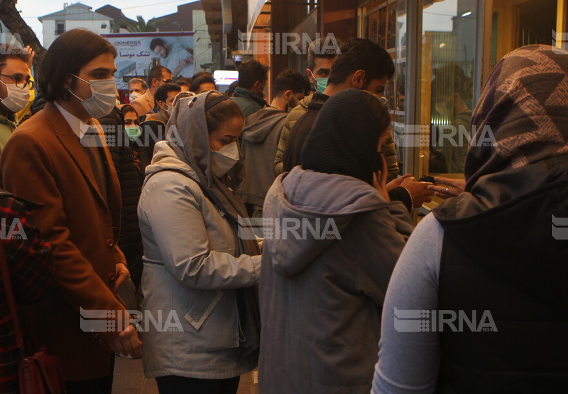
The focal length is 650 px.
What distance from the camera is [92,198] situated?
2763 millimetres

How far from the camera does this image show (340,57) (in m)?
3.78

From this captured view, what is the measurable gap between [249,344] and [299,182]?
3.15ft

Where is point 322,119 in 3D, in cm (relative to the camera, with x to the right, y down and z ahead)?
(13, -27, 222)

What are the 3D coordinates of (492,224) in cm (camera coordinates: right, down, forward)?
(43, 6, 135)

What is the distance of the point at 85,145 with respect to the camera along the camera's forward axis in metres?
2.89

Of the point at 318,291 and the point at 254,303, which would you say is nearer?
the point at 318,291

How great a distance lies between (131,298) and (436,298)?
2.05 metres

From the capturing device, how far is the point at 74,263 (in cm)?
254

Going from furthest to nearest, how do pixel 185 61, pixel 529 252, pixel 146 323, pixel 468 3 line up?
pixel 185 61 > pixel 468 3 > pixel 146 323 > pixel 529 252

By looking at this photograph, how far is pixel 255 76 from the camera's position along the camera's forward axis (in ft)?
21.3

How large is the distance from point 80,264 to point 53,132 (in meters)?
0.58

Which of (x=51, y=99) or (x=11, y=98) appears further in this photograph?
(x=11, y=98)

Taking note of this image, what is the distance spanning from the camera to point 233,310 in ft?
9.29

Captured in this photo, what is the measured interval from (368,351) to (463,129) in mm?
3947

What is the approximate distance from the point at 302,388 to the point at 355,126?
0.94 m

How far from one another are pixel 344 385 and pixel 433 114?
4.61 metres

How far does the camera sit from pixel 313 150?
2218 millimetres

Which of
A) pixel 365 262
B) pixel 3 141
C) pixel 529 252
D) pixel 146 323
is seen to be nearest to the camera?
pixel 529 252

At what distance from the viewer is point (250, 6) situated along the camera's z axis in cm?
976

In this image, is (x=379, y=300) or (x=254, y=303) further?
(x=254, y=303)

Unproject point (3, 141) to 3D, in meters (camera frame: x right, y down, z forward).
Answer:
(-1.67, -0.33, 3.84)

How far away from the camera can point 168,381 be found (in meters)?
2.77
